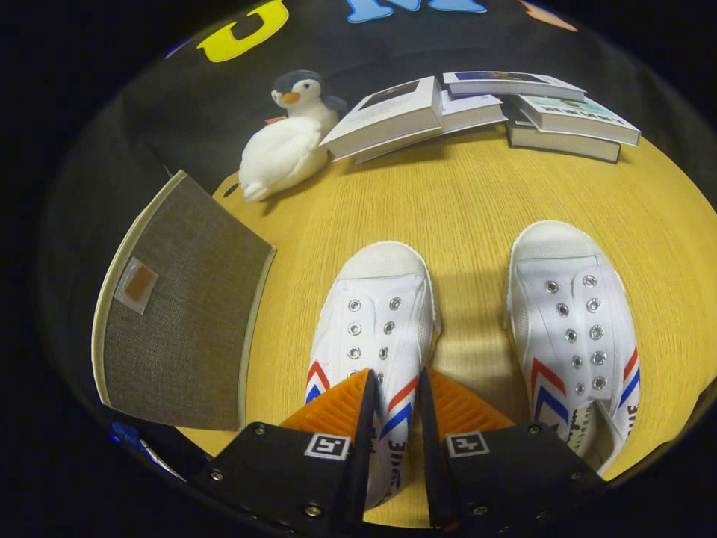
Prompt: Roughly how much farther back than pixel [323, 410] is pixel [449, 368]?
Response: Around 6.8 centimetres, I think.

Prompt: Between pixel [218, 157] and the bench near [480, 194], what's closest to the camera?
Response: Going with the bench near [480, 194].

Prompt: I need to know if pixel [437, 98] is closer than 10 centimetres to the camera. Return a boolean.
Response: false

